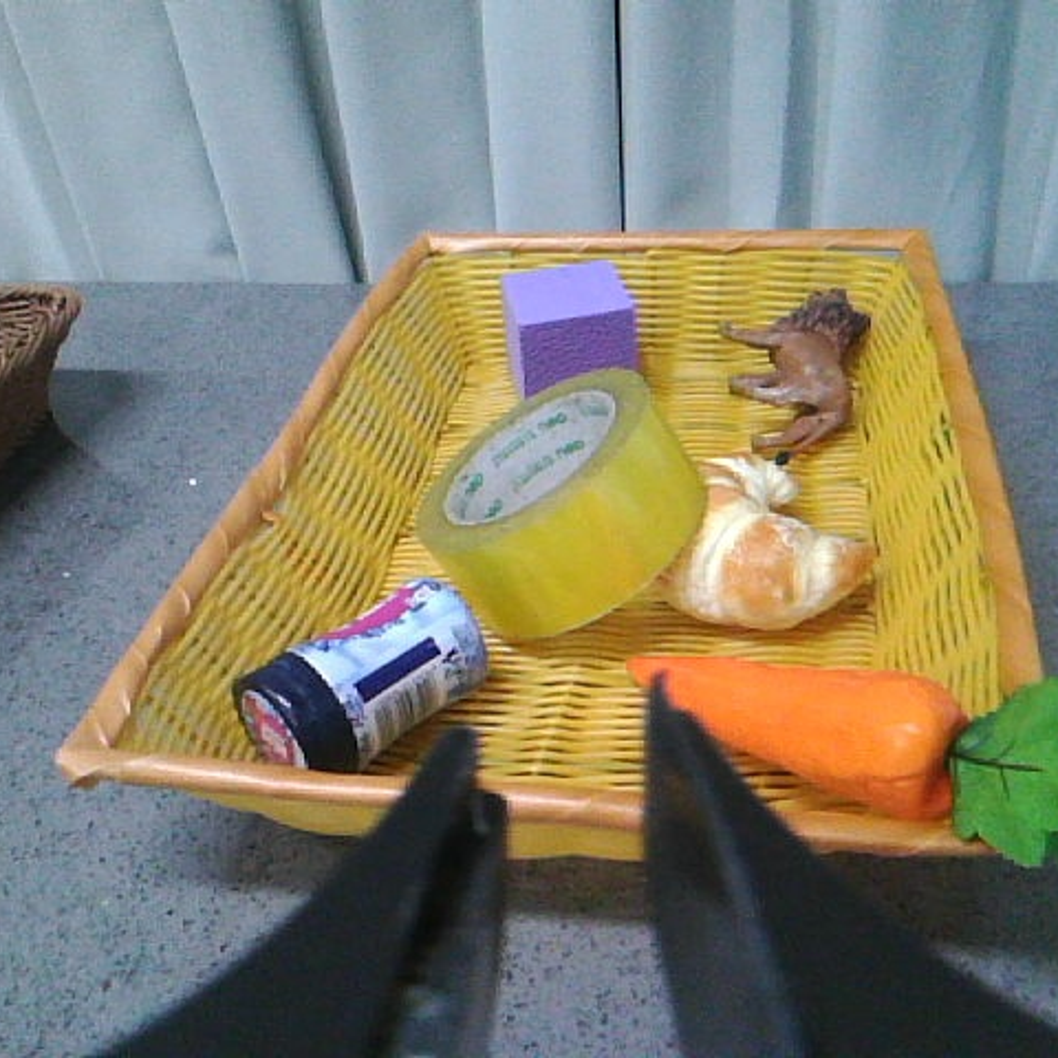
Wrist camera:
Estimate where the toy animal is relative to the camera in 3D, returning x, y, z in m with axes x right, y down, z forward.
(0.126, -0.067, 0.541)
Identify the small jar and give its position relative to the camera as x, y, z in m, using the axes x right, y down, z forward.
(-0.063, 0.058, 0.369)
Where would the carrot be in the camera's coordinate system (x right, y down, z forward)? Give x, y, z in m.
(0.079, 0.068, 0.330)
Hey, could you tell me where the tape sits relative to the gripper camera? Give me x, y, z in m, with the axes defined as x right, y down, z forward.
(0.007, -0.001, 0.392)
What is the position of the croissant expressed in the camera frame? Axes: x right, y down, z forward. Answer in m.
(0.083, 0.024, 0.414)
